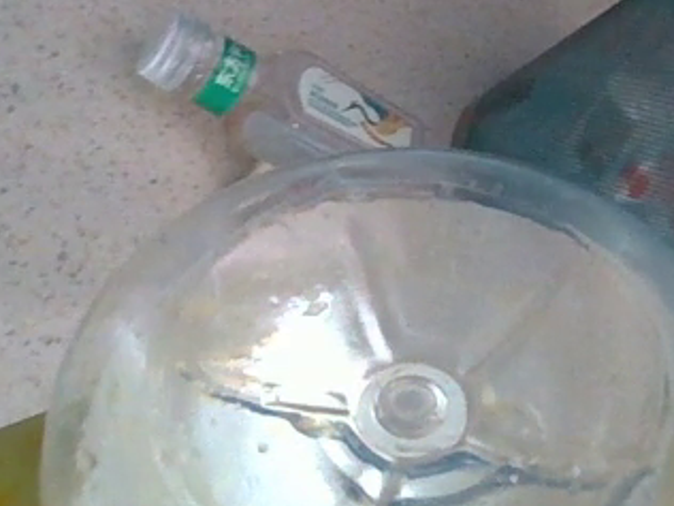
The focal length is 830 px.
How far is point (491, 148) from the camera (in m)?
0.56
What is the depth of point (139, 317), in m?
0.07
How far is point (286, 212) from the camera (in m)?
0.07
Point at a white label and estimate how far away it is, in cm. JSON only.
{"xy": [338, 103], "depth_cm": 44.8}
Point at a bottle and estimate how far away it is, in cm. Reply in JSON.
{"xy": [291, 107], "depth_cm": 43.1}
